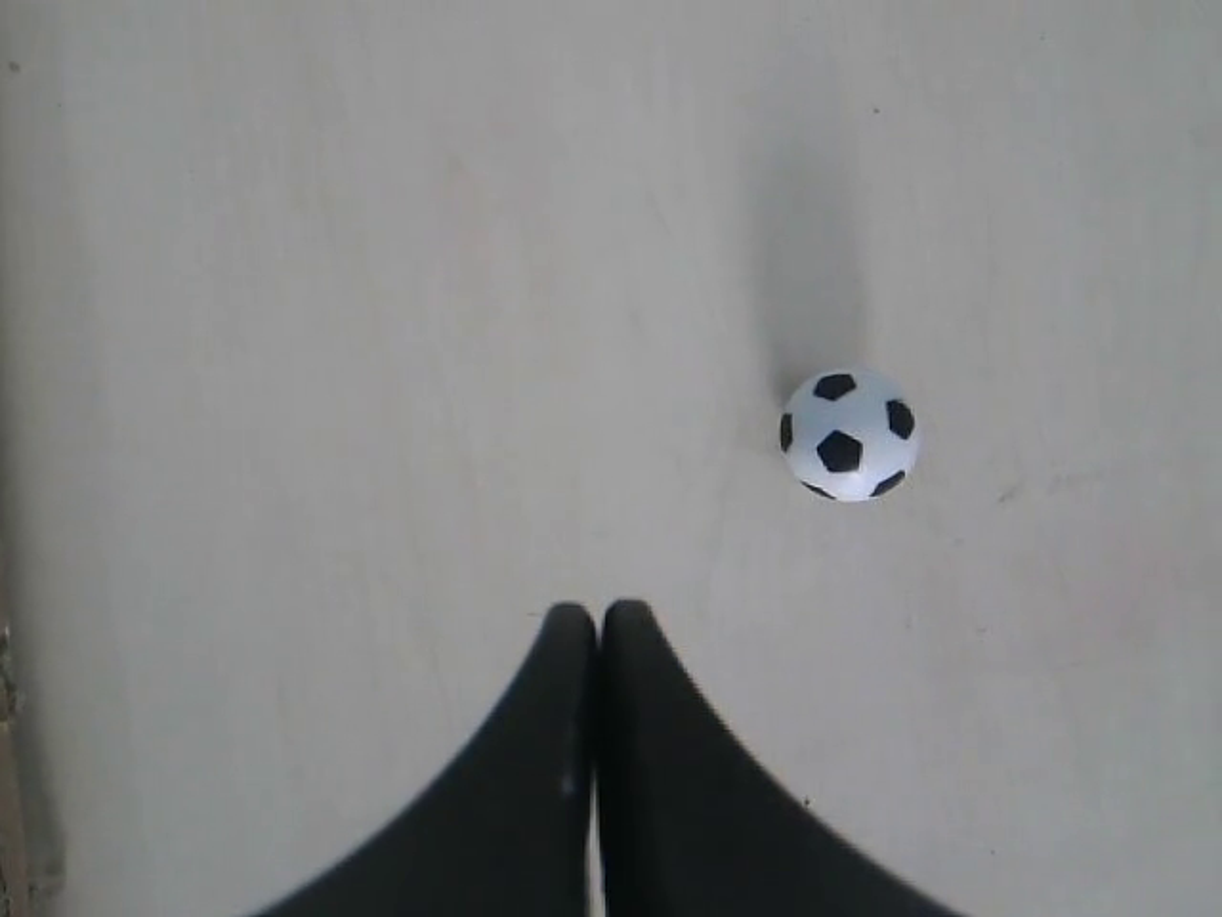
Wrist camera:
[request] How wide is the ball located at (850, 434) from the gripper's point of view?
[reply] 3.3 cm
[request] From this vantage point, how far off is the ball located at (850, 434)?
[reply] 23.6 cm
